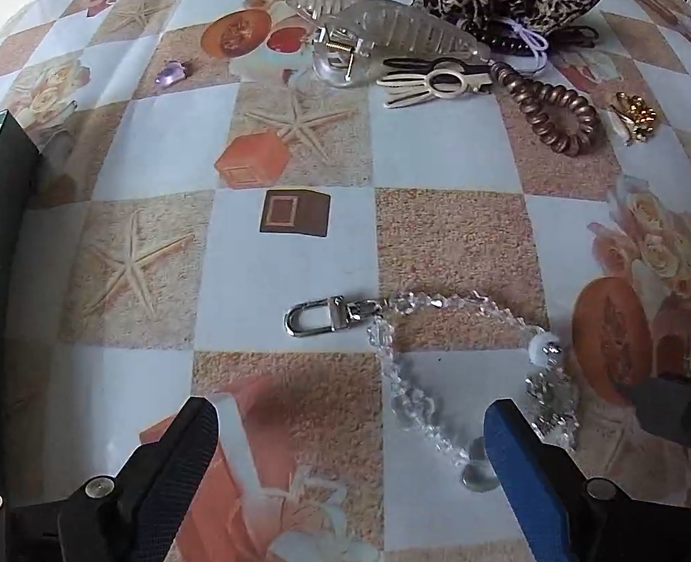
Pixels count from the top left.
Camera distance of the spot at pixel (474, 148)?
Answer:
Roughly 16.8 centimetres
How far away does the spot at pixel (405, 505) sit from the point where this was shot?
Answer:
Roughly 11.5 centimetres
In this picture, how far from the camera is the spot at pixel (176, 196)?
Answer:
Roughly 15.8 centimetres
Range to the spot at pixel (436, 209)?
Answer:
Roughly 15.6 centimetres
